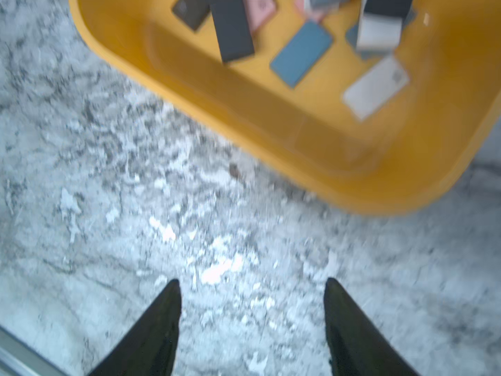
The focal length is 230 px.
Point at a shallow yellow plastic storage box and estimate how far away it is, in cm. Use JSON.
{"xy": [383, 164], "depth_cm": 17.5}
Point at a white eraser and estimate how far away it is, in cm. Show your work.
Pixel: (385, 80)
Edges: (351, 109), (401, 65)
Apparent span = √((401 − 351)² + (109 − 65)²) = 67 px
Actual span ≈ 4.6 cm
Distance from the camera = focal length × actual span ÷ apparent span = 230 × 4.6 ÷ 67 = 15.8 cm
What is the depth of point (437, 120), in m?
0.150
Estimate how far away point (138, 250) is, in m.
0.202
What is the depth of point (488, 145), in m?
0.176
